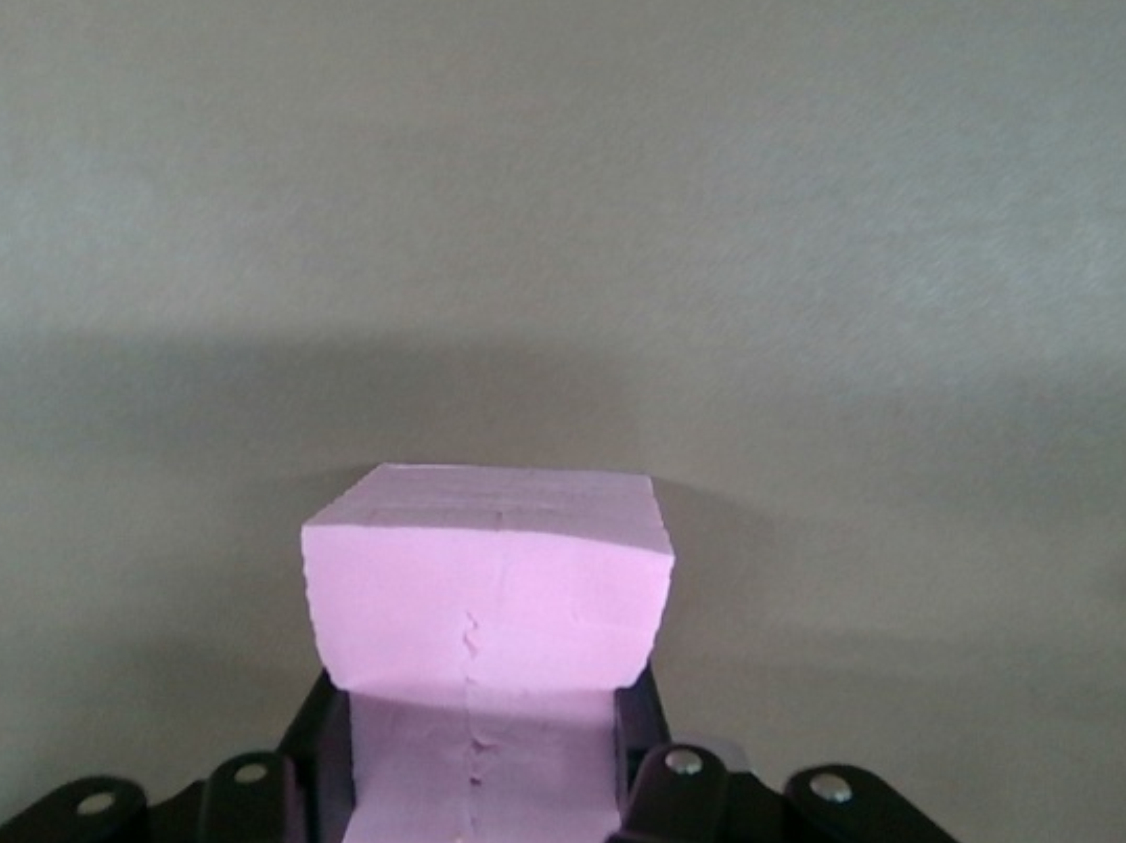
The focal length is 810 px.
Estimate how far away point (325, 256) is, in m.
0.191
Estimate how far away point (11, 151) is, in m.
0.195
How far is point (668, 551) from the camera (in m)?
0.132
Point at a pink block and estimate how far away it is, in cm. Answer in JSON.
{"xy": [486, 603], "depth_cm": 13.2}
